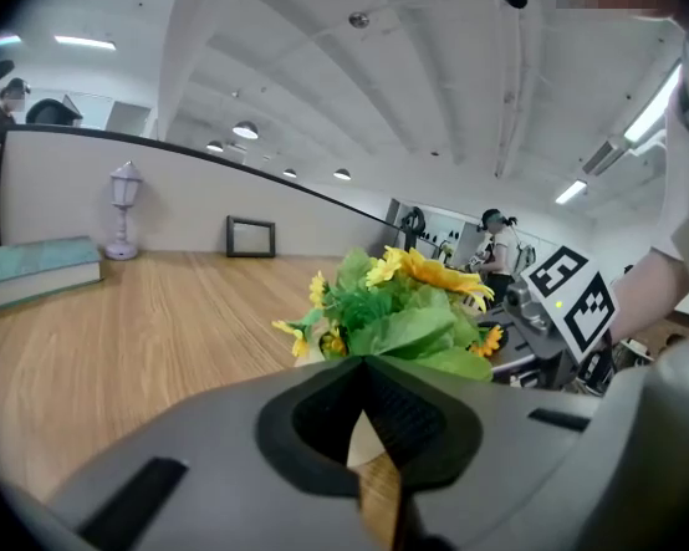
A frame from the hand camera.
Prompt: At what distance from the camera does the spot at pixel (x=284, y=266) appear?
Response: ~53.5 cm.

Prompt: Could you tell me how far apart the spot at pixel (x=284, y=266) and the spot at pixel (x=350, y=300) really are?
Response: ~43.6 cm.

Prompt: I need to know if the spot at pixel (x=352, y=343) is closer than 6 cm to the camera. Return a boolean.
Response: False

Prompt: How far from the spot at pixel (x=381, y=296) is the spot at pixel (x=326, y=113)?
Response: ~501.2 cm.

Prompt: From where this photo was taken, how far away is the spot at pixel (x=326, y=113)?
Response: ~345.9 cm.

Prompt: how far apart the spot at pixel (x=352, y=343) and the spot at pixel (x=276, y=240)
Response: ~56.6 cm.

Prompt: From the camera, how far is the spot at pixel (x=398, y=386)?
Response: ~7.6 cm.

